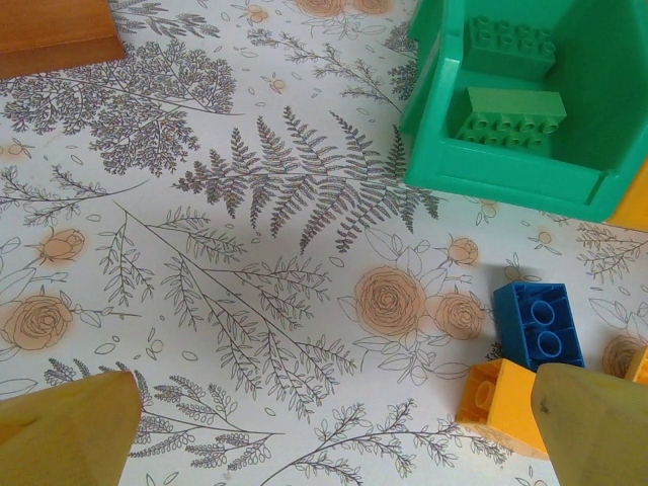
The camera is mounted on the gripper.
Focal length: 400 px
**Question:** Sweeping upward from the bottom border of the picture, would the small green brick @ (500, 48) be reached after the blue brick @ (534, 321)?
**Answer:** Yes.

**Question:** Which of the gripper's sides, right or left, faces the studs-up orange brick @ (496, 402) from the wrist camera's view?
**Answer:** Right.

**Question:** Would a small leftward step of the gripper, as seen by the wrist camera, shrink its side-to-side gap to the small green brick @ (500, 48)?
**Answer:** No.

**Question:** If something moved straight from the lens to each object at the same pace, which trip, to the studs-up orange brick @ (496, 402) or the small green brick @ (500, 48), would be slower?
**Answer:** The small green brick.

